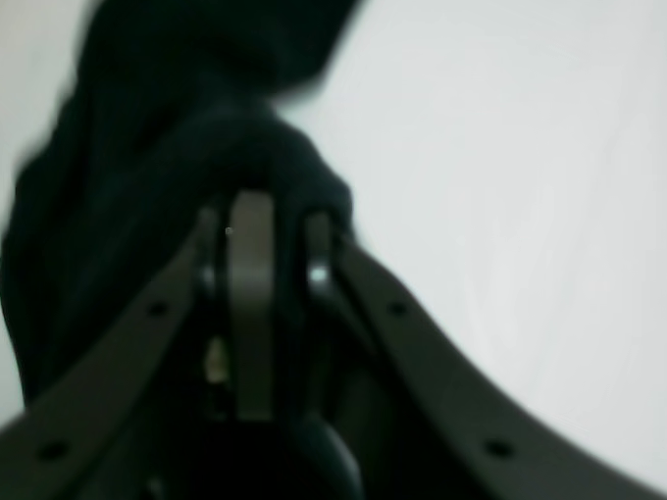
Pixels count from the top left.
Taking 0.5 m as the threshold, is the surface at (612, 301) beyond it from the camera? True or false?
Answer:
false
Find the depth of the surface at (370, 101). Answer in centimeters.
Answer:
about 29.4 cm
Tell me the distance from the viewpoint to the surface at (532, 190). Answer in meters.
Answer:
about 0.247 m
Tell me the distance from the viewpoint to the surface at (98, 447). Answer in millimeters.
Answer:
about 55 mm
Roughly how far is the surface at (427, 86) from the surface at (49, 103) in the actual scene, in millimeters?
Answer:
about 311 mm
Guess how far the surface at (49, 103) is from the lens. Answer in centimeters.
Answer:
about 41.7 cm
